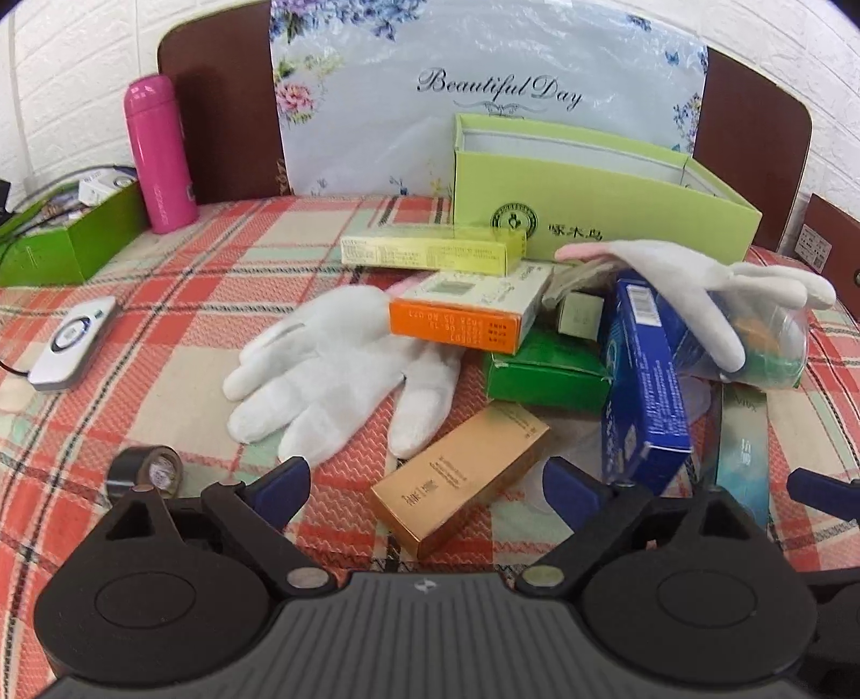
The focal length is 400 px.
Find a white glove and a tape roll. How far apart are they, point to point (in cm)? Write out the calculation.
White glove: pixel (334, 377), depth ~ 21.2 cm
Tape roll: pixel (145, 473), depth ~ 14.2 cm
Offset in the image plane ~ 8.6 cm
Depth offset = 21.2 - 14.2 = 7.0 cm
Straight-line distance = sqrt(offset in the image plane**2 + depth offset**2) = sqrt(8.6**2 + 7.0**2) = 11.1 cm
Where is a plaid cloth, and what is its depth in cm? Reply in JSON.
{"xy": [178, 301], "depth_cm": 27.2}
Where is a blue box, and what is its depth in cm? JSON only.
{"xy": [645, 377], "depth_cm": 13.6}
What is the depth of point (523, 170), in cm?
25.7
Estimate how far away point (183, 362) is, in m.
0.228
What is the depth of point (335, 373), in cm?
21.4
